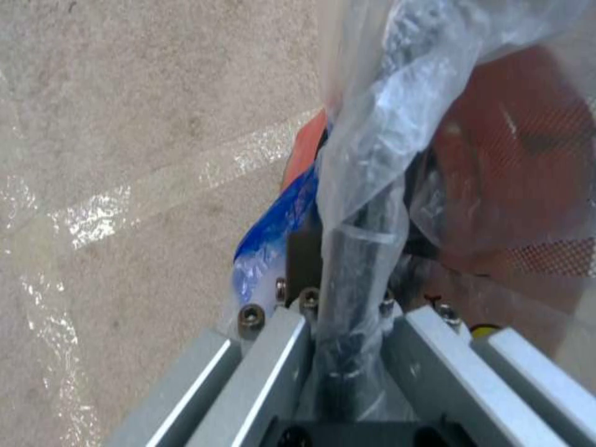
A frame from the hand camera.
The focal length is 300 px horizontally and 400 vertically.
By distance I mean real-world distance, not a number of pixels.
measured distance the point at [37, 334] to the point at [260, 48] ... 39.9 centimeters.
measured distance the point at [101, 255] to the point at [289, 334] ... 37.8 centimeters.
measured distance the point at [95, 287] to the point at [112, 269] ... 2.4 centimeters.
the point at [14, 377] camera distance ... 34.0 centimeters.
